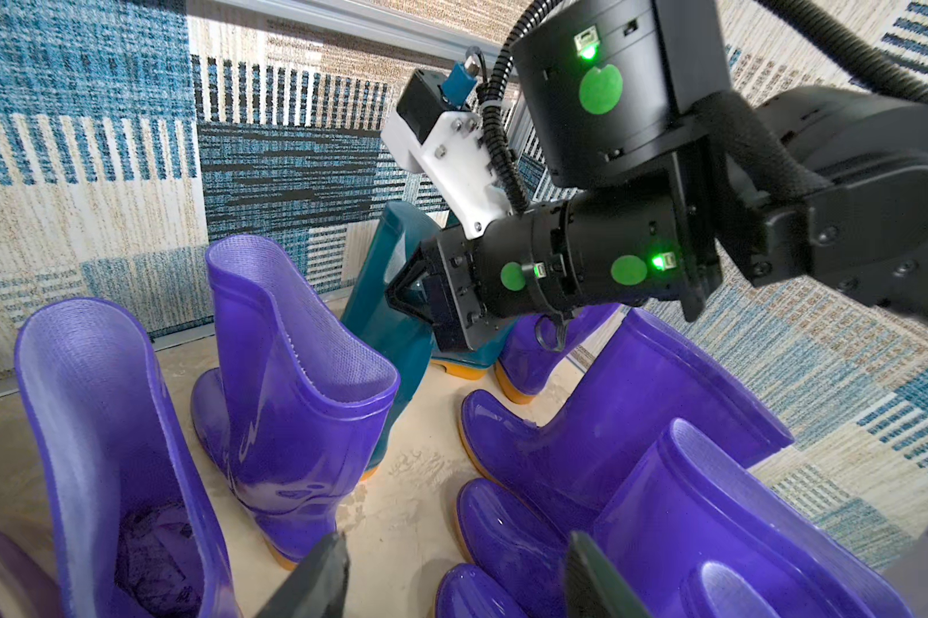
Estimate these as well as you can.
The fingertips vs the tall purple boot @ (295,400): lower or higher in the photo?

lower

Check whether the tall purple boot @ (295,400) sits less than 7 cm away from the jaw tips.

no

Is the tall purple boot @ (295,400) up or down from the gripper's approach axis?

down

